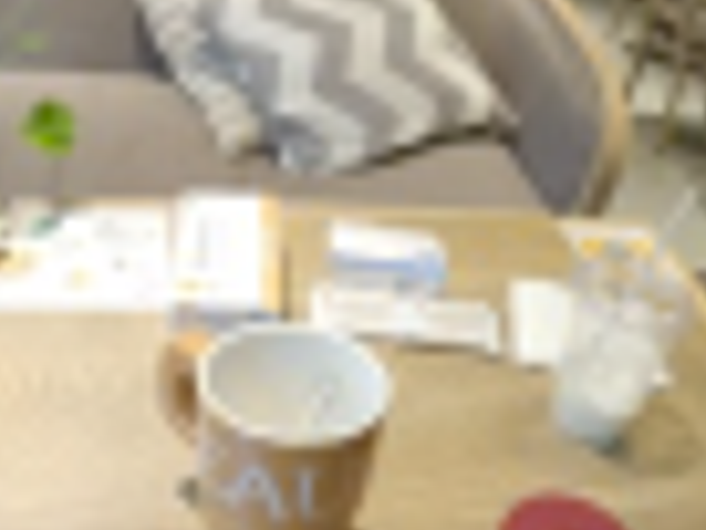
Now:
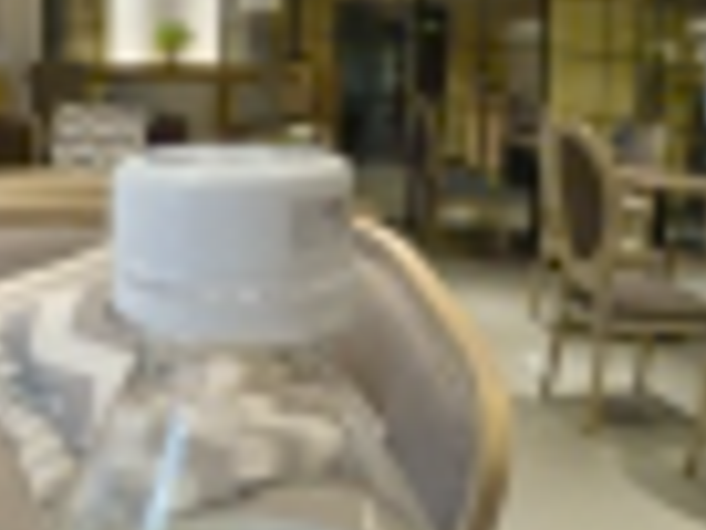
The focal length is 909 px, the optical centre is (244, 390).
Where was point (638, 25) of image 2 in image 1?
out of view
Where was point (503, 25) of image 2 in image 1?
out of view
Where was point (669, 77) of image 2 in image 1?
out of view
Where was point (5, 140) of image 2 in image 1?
out of view
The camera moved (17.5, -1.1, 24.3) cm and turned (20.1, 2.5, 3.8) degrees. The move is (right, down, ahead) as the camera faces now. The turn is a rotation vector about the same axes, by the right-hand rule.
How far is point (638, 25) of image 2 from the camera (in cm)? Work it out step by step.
Same point in image 1: out of view, so can't triangulate
Depth by eye ≈ 583.4 cm
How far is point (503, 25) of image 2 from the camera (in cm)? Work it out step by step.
Same point in image 1: out of view, so can't triangulate
Depth by eye ≈ 582.5 cm
